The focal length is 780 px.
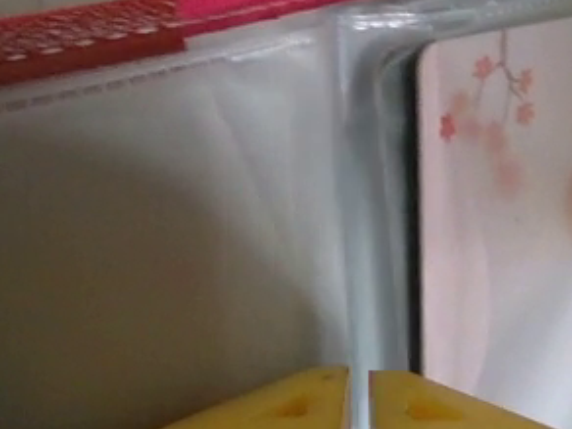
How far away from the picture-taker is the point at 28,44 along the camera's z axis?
0.233 feet

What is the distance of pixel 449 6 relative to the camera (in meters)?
0.10

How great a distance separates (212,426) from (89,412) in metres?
0.01

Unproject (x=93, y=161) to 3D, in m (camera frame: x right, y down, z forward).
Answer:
(-0.019, -0.005, 0.078)

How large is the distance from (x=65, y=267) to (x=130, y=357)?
0.01 metres

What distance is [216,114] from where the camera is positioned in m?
0.09

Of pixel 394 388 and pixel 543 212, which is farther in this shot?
pixel 543 212

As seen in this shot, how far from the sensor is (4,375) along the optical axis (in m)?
0.08

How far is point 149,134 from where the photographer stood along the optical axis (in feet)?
0.26

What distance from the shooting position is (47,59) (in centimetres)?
7.2

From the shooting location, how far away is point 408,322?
4.08 inches

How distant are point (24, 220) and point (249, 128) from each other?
0.03 m

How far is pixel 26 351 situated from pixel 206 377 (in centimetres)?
2.1

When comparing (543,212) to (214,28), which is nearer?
(214,28)

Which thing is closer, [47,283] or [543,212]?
[47,283]

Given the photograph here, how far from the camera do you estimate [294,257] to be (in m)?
0.10

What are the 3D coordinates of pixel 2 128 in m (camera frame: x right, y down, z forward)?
(-0.026, -0.008, 0.072)
